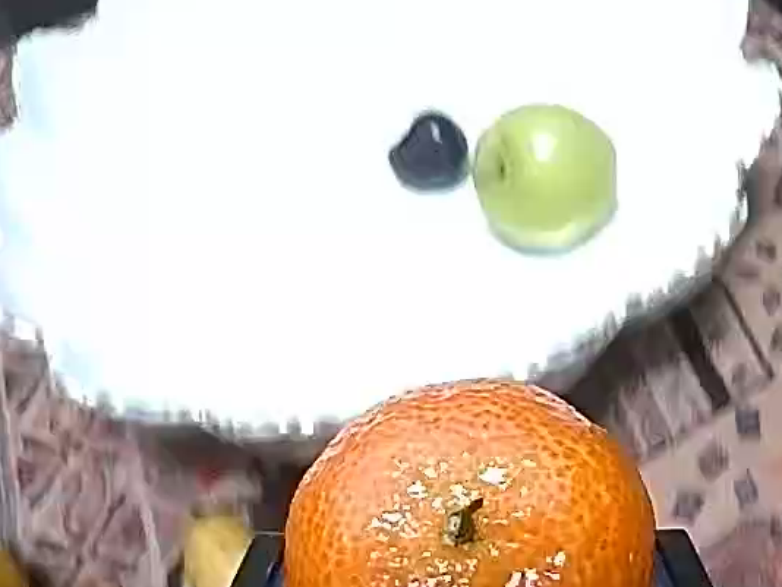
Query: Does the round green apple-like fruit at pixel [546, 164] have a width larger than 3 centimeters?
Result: yes
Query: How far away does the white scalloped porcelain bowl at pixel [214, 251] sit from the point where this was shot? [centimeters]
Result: ~33.0 centimeters
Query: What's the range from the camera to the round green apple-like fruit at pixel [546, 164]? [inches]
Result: ~11.2 inches
